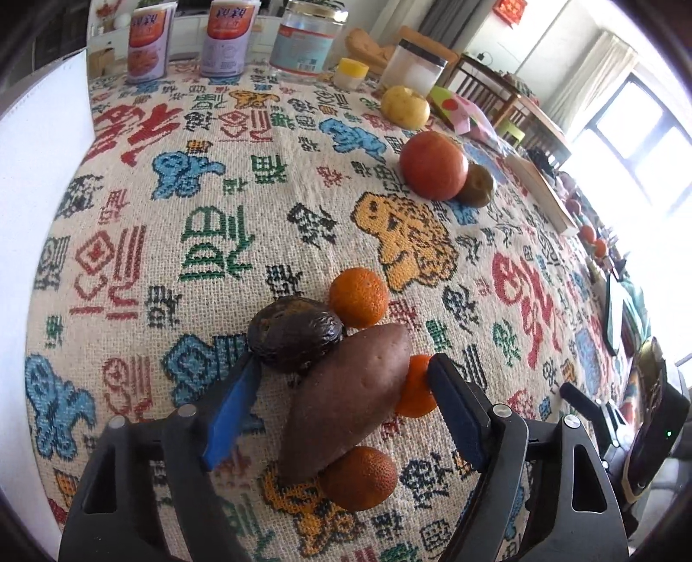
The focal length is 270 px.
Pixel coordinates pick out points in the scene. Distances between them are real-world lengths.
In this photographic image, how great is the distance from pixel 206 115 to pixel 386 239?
0.21m

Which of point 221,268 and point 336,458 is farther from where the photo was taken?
point 221,268

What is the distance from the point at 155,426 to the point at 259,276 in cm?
9.7

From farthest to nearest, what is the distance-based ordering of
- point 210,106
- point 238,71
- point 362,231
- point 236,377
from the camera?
1. point 238,71
2. point 210,106
3. point 362,231
4. point 236,377

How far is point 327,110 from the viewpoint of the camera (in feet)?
0.88

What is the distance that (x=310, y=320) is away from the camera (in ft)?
0.36

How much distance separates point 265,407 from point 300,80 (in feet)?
1.27

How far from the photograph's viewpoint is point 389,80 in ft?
1.09

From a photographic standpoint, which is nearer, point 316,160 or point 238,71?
point 316,160

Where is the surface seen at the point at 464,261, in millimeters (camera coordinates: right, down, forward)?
(104, -21, 211)

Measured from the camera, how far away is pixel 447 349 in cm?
16.2

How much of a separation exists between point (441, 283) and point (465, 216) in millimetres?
110

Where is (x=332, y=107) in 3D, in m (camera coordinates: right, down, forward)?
(-0.013, -0.220, 0.276)

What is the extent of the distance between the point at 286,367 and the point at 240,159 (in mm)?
163

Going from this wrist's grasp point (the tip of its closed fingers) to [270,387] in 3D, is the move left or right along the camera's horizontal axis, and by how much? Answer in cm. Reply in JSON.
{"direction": "left", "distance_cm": 3.4}

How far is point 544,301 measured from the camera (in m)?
0.24

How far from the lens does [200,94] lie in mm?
216

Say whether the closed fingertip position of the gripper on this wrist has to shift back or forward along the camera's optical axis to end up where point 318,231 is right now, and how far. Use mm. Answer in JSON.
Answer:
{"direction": "forward", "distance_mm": 41}

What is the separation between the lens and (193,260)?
5.21 inches

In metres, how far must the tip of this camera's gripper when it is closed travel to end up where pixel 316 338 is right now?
0.03

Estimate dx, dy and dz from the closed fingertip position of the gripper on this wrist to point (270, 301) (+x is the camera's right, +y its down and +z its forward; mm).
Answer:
(-38, -27, 8)

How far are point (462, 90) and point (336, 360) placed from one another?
244.4 centimetres

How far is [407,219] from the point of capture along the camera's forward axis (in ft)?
0.69

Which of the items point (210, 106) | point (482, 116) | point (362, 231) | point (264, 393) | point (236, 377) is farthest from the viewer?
point (482, 116)

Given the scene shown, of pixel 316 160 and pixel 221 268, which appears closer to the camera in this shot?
pixel 221 268

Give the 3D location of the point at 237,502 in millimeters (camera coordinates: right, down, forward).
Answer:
(-48, 98, 84)

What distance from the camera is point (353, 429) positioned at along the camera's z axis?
9.3 cm
